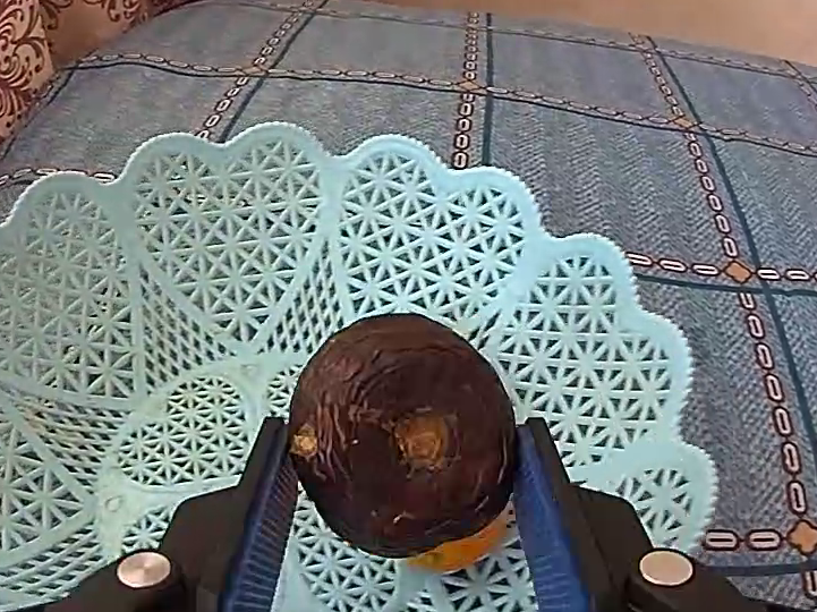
* **width of the dark brown round fruit in scene:** 0.038 metres
* **3D distance between the dark brown round fruit located at 397,419 and the pale blue lattice basket located at 95,363:** 0.140 metres
* **farther target (the pale blue lattice basket, the dark brown round fruit):** the pale blue lattice basket
